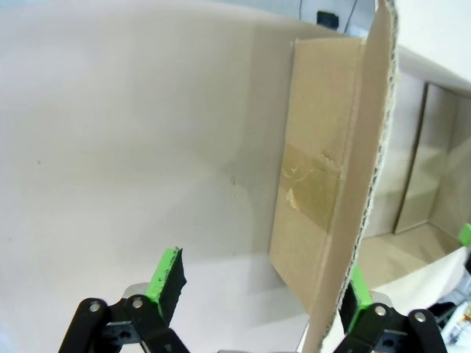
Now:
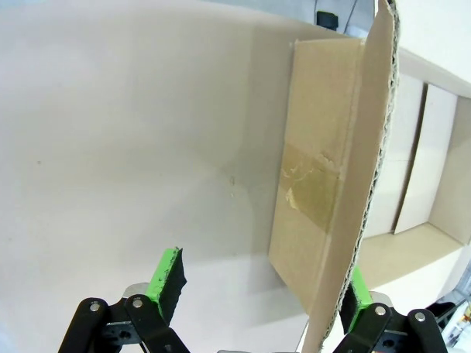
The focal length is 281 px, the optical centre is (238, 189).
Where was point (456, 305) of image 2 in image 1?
[456, 305]
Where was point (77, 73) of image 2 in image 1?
[77, 73]
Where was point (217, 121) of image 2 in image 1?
[217, 120]
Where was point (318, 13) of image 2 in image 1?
[318, 13]
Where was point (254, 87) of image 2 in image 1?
[254, 87]
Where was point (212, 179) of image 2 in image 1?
[212, 179]
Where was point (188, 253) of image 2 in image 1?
[188, 253]
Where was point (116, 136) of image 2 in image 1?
[116, 136]
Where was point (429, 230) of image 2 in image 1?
[430, 230]
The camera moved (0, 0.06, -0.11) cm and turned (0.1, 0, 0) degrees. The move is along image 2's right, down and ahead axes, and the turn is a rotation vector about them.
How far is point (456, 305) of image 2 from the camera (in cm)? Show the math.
In image 1: (456, 305)
Lens distortion: too large to triangulate
Estimated depth ≈ 129.3 cm
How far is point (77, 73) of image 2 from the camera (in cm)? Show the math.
In image 1: (77, 73)
Lens distortion: too large to triangulate
Estimated depth ≈ 19.6 cm
